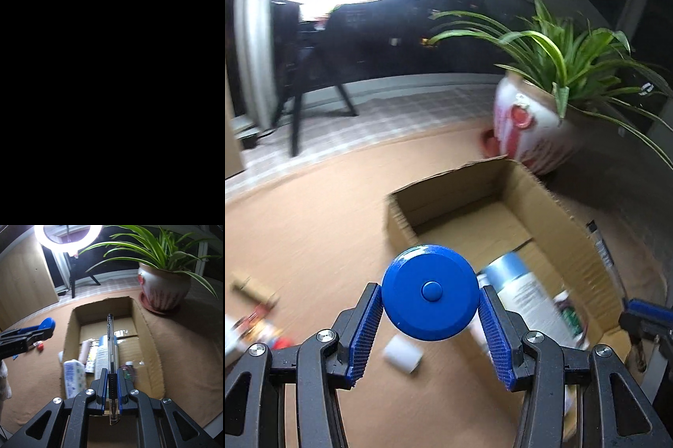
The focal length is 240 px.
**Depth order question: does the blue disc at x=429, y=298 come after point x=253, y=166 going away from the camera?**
No.

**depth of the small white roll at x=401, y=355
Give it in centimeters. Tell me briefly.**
Roughly 17.6 cm.

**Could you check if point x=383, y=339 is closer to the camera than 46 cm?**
Yes.

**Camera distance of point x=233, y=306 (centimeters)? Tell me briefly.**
Around 15.6 cm.

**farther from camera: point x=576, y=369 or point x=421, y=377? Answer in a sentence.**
Point x=421, y=377 is the more distant one.

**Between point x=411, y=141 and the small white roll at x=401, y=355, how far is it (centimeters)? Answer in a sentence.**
It comes to 30.2 cm.

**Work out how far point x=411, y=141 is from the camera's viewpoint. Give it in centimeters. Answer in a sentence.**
Its depth is about 36.1 cm.

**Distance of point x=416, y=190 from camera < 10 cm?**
No.

